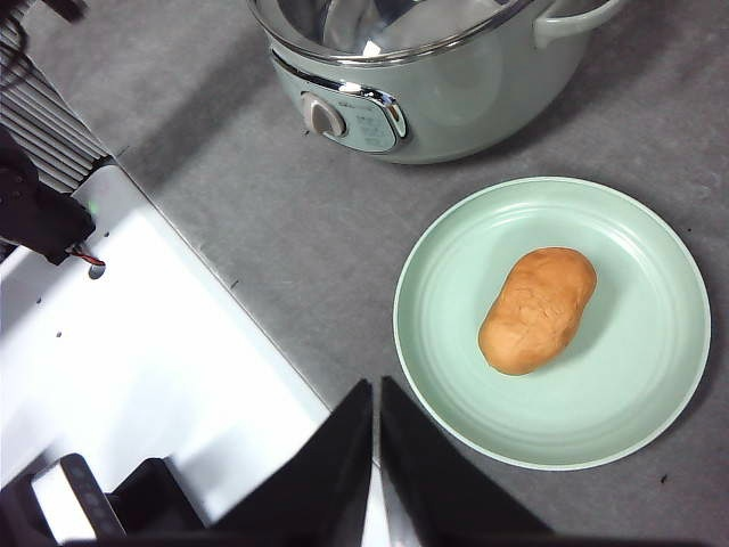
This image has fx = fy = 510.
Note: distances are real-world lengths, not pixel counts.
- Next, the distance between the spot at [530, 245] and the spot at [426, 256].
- Approx. 7.7 centimeters.
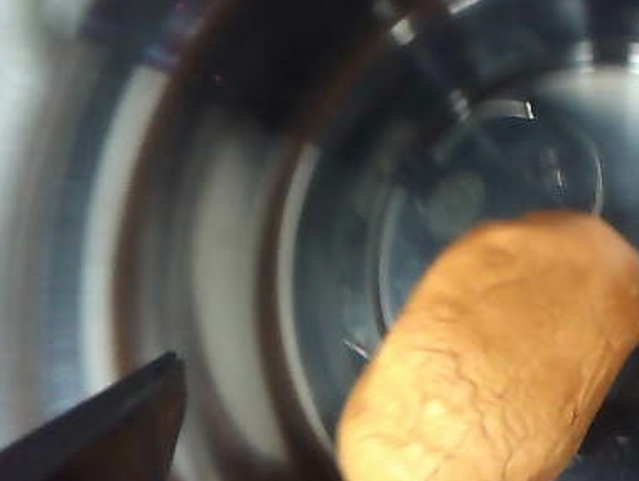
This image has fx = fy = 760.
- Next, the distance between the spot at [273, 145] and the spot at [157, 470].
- Approx. 12.7 centimeters.
